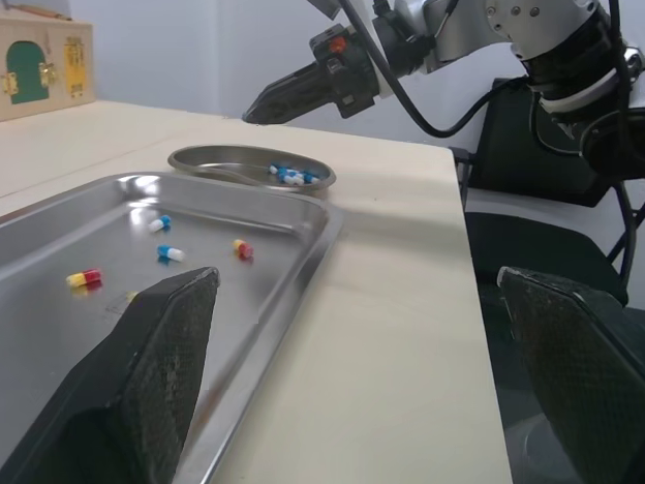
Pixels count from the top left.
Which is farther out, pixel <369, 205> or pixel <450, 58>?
Pixel <369, 205>
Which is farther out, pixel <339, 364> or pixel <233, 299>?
Pixel <233, 299>
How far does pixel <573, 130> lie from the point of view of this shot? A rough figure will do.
Approximately 12 inches
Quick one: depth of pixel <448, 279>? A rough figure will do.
Approximately 11 inches
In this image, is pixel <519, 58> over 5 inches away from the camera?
Yes
